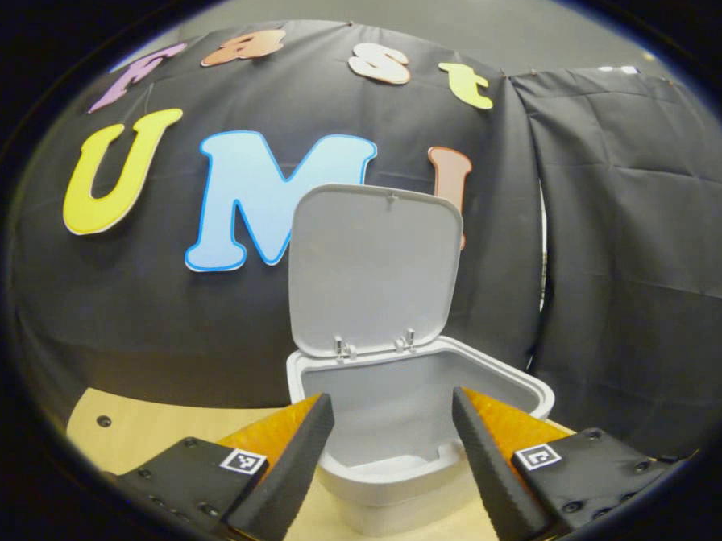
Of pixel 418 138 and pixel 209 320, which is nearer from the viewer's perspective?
pixel 209 320

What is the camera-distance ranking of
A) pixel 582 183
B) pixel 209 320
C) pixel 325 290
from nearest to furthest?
pixel 325 290, pixel 209 320, pixel 582 183

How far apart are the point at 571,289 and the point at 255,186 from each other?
0.928 metres

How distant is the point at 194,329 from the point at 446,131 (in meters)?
0.912

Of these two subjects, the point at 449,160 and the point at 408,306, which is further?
the point at 449,160

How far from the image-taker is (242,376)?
50.1 centimetres

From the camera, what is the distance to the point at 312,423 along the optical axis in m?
0.102

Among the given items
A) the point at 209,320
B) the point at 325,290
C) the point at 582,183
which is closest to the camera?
the point at 325,290

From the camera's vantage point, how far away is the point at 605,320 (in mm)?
483

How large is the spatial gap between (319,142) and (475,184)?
1.620ft

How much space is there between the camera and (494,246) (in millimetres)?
713

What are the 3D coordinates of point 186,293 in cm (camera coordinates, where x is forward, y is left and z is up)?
(43.6, 35.7, -4.6)

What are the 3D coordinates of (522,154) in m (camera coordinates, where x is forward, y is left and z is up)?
(0.746, -0.595, 0.519)

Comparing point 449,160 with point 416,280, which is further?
point 449,160

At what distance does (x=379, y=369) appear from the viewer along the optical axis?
0.289 metres

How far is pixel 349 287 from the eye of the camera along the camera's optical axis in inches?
11.04

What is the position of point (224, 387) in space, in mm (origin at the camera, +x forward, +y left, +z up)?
(482, 328, -300)

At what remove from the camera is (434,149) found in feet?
2.035

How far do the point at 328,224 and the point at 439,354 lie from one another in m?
0.225

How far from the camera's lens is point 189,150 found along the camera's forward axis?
39.2cm

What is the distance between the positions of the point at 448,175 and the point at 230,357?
0.766 m

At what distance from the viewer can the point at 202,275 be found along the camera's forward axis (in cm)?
45.1

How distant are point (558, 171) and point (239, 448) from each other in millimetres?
1148
